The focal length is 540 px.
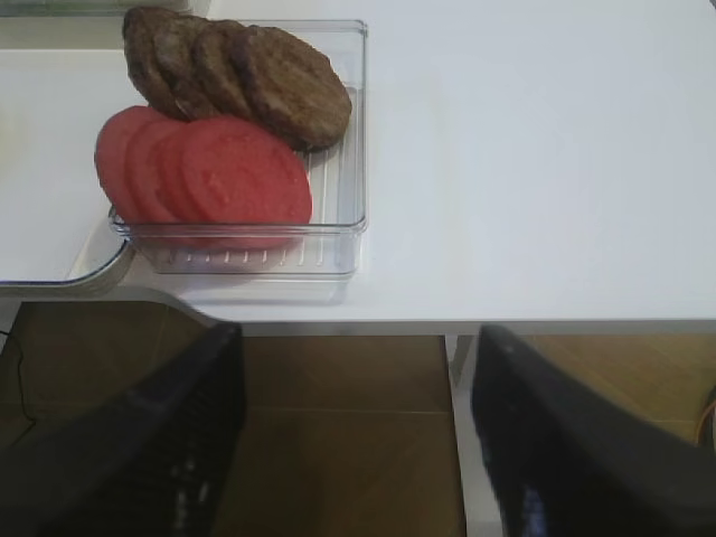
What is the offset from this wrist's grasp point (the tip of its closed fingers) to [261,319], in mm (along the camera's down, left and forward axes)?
(13, 55, 181)

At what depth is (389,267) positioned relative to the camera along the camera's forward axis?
0.32m

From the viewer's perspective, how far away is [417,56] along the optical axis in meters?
0.45

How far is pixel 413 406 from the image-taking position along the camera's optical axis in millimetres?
1114

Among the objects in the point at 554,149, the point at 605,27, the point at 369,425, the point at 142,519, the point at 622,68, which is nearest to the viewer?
the point at 142,519

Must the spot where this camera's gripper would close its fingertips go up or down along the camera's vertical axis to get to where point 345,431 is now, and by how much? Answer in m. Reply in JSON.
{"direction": "down", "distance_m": 0.332}

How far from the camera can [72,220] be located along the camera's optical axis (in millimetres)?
341

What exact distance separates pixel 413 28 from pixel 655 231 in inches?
10.30

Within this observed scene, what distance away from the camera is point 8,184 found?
1.178 feet

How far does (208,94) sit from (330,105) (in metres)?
0.08

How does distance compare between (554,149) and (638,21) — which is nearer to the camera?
(554,149)

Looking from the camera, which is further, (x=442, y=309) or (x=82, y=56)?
(x=82, y=56)

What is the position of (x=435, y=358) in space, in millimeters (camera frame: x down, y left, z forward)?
(231, -161, 1177)

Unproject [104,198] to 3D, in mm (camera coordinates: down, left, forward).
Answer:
(-34, 164, 352)

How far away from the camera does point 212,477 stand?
102 mm

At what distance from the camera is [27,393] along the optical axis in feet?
3.75

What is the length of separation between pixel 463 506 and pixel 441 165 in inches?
32.70

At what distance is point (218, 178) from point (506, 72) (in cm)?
25.8

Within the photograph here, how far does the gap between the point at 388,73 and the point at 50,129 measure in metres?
0.25

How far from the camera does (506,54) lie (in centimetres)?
45.2

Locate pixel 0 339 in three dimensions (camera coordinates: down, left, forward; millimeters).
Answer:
(194, 794, 1214)

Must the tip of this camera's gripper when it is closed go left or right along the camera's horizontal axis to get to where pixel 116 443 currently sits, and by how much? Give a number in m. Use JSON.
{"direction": "left", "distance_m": 0.030}

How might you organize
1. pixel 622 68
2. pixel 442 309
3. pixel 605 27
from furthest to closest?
pixel 605 27, pixel 622 68, pixel 442 309

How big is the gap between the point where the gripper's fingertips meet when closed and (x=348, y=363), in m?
1.07

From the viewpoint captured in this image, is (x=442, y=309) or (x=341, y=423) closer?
(x=442, y=309)

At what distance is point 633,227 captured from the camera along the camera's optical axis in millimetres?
343

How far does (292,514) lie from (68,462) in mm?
1044
